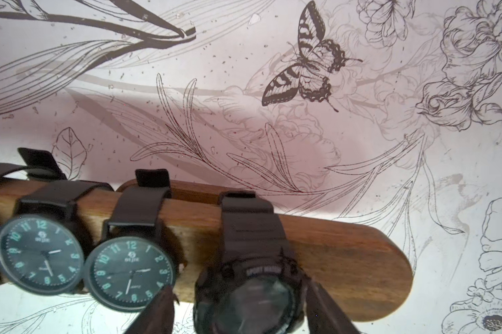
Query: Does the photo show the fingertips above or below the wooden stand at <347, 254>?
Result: Below.
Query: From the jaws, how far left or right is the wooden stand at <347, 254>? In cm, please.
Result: Right by 5.1 cm.
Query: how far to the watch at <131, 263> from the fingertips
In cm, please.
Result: 5.1 cm.
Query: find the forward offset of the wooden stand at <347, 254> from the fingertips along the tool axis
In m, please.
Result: 0.017 m.
